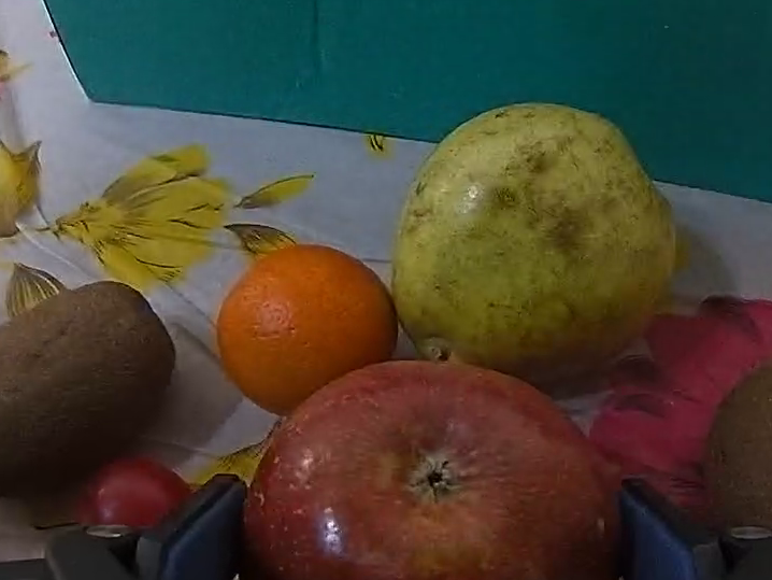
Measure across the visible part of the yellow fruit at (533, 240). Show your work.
Actual span ≈ 6.0 cm
Edges: (402, 210), (672, 272)
Span in the image = √((672 - 402)² + (272 - 210)²) = 277 px
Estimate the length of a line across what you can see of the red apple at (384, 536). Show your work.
Actual span ≈ 5.5 cm
Edges: (244, 531), (616, 546)
Span in the image = √((616 - 244)² + (546 - 531)²) = 372 px
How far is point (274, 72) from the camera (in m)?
0.24
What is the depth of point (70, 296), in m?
0.18
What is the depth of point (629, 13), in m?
0.19
